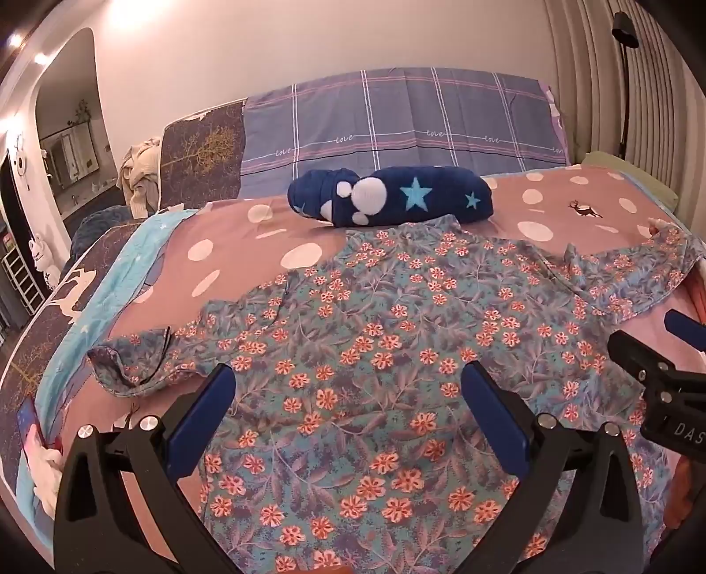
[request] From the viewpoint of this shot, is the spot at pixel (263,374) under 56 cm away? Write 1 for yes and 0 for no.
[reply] 1
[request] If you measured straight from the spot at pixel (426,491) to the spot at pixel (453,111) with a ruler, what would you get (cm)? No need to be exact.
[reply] 120 cm
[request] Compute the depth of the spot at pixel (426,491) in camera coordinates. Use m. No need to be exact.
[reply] 0.15 m
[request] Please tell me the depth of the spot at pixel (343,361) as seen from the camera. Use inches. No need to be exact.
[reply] 10 in
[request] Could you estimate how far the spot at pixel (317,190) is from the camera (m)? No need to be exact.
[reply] 0.46 m
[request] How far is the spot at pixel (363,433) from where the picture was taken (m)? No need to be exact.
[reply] 0.18 m
